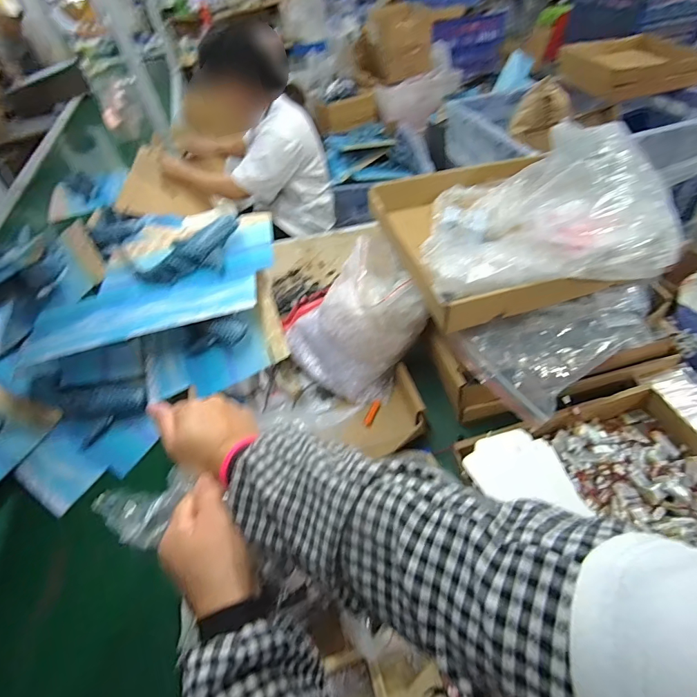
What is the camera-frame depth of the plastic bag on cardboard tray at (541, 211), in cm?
66.1
